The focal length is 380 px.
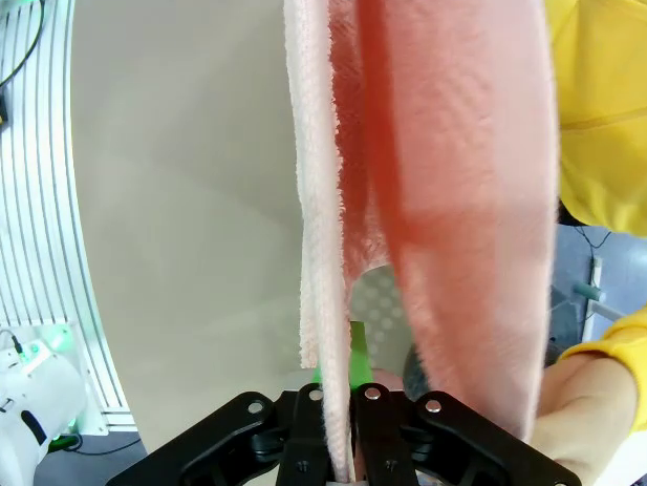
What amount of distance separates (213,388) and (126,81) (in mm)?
408

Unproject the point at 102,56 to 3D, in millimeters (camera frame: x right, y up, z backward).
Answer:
(-272, 230, -370)

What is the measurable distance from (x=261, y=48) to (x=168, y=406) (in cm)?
48.3

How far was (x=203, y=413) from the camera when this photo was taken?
47.6 centimetres

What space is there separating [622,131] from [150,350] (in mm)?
635

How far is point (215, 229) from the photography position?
0.43m

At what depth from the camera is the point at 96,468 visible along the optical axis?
144.7 cm

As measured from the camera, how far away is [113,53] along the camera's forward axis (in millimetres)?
372

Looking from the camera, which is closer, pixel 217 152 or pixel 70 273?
pixel 217 152

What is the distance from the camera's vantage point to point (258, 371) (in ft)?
1.56

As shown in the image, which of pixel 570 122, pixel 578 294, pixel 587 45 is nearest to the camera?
pixel 587 45

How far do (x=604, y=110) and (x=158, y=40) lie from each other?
532 millimetres

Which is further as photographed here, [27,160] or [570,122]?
[27,160]

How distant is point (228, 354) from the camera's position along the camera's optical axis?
0.46 m

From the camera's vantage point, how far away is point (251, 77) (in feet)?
1.33

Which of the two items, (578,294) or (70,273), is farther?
(578,294)

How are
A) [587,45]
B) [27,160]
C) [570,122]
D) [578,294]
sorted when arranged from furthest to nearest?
[578,294] → [27,160] → [570,122] → [587,45]

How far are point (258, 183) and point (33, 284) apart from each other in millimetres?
479

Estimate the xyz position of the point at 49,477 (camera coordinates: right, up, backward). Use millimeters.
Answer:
(-1546, -1299, -1419)

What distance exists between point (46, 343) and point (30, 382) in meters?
0.10

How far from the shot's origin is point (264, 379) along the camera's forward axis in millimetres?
479

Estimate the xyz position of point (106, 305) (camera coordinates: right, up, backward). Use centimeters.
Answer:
(-28.0, -8.0, -42.9)

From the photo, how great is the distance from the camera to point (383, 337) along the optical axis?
0.49 meters
